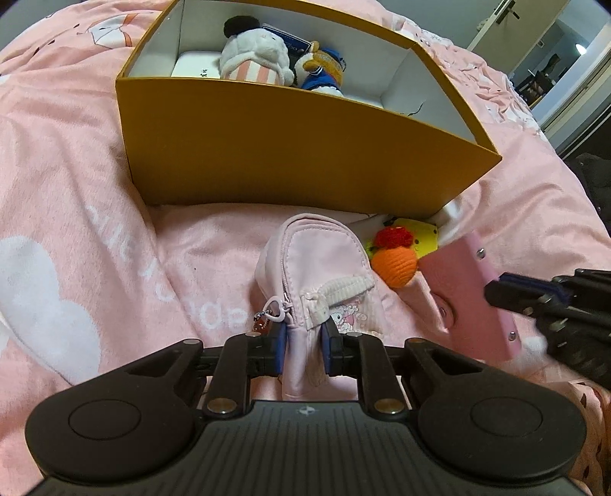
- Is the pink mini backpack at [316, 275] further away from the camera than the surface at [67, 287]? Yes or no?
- yes
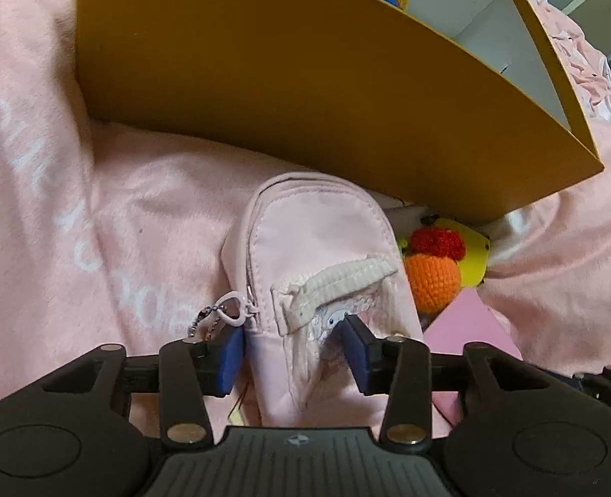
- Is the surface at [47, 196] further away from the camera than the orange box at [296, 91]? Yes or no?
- no
